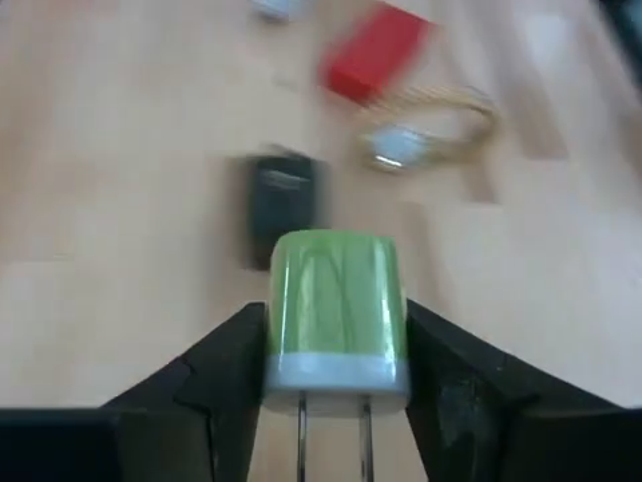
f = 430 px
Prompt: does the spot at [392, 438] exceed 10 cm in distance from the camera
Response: Yep

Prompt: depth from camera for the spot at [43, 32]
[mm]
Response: The spot at [43, 32] sits about 237 mm away.

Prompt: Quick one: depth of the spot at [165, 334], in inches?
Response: 7 in.

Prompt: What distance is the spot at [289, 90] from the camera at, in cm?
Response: Close to 23 cm.

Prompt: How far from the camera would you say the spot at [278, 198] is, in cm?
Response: The camera is 15 cm from the spot at [278, 198].

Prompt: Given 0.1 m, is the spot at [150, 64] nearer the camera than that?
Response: Nope

